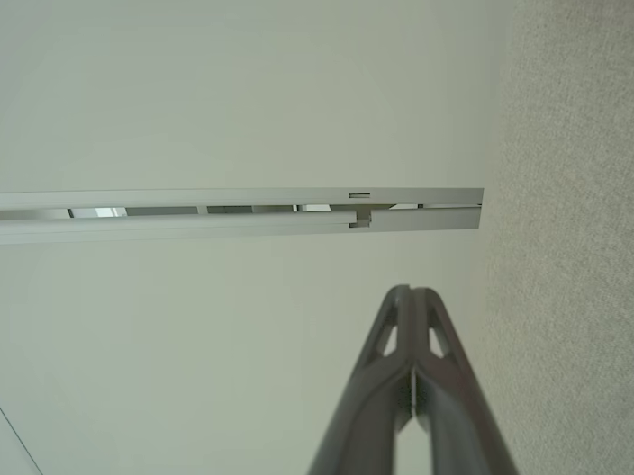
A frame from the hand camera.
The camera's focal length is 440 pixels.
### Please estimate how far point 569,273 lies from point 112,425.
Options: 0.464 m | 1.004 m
1.004 m

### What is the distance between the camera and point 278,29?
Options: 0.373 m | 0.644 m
0.644 m

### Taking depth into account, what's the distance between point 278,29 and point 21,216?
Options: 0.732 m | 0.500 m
0.500 m

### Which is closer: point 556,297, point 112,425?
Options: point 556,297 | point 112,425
point 556,297

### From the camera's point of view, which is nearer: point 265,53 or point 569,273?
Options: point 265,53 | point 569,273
point 569,273

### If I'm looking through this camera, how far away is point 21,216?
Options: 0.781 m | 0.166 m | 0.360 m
0.781 m

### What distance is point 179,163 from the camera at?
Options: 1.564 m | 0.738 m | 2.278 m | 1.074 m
0.738 m

